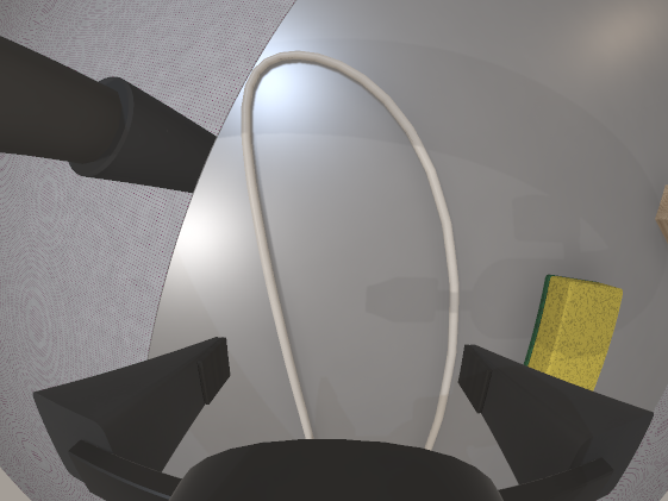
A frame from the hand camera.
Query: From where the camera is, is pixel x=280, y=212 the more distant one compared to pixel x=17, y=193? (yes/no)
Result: no
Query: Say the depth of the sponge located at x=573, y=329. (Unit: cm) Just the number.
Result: 17
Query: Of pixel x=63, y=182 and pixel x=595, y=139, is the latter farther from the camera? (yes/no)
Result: no
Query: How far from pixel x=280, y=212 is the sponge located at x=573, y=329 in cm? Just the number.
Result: 23
